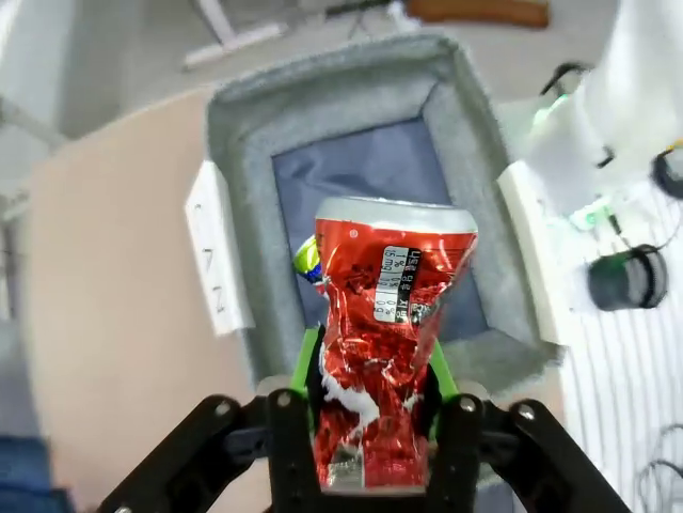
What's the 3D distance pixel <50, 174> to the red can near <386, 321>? 53.3 cm.
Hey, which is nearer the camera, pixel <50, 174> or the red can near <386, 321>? The red can near <386, 321>.
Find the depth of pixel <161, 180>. 39.2 cm.
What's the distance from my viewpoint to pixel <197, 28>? 128.5 cm.
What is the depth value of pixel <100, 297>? 37.9 cm.
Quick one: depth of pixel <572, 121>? 33.9 cm.
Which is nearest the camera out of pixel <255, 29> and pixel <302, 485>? Pixel <302, 485>.
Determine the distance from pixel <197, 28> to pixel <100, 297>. 136.7 cm.
